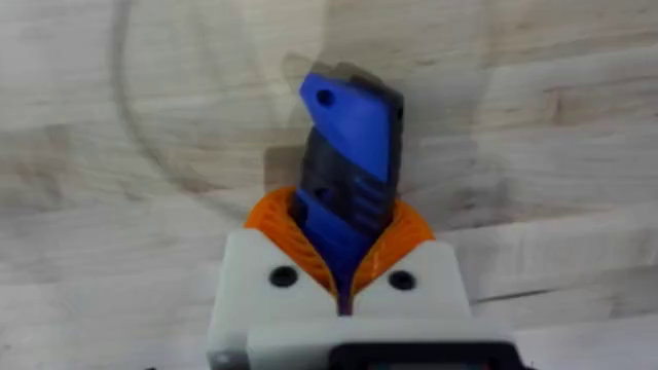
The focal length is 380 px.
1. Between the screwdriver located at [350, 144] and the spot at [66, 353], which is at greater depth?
spot at [66, 353]
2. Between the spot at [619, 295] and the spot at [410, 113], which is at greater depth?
spot at [619, 295]
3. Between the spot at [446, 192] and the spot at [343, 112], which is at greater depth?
spot at [446, 192]
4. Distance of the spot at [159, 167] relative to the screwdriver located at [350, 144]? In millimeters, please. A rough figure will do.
100
